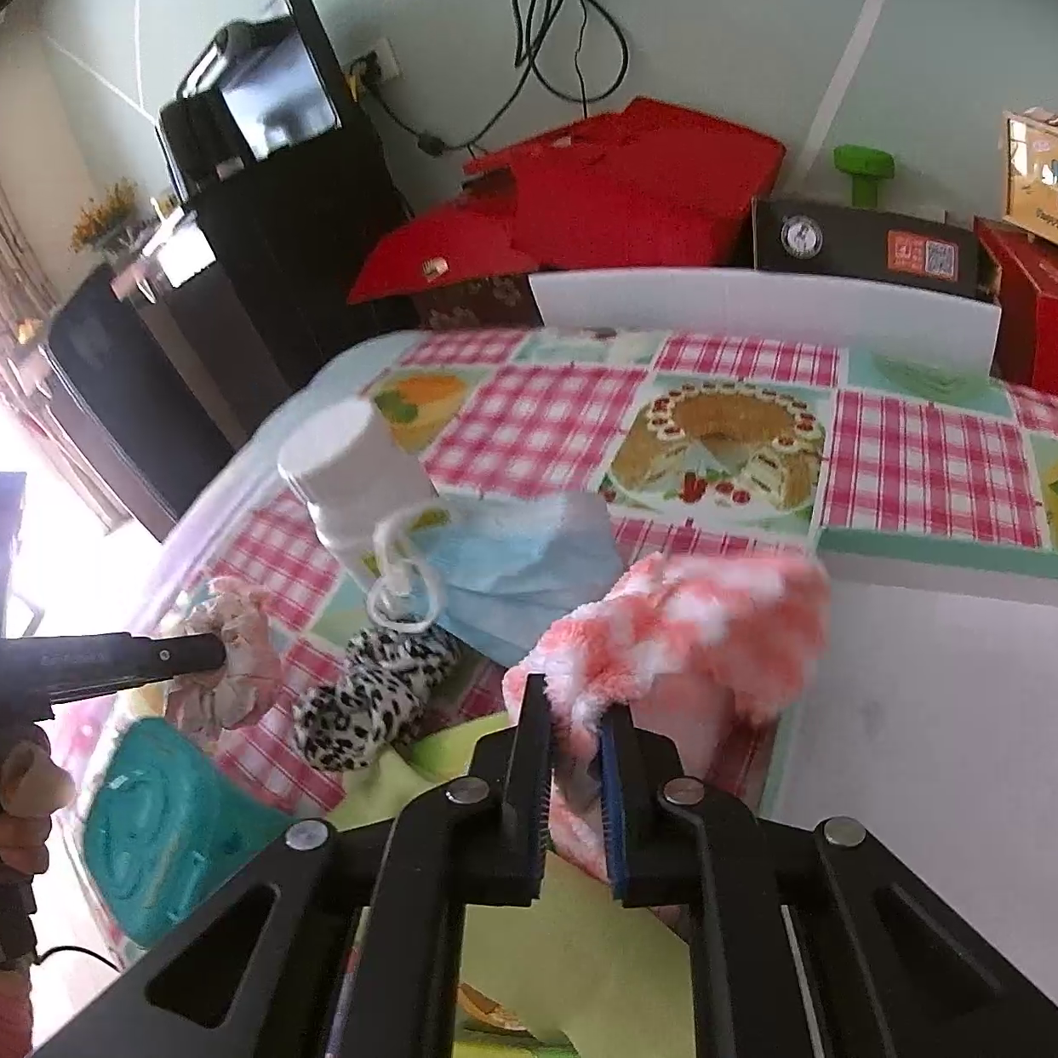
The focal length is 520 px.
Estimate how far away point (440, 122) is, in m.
0.588
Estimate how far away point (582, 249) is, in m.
0.407
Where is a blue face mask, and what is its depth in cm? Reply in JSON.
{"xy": [508, 568], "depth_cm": 18.9}
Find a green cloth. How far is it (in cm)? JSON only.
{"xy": [589, 971], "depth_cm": 10.9}
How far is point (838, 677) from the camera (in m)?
0.175
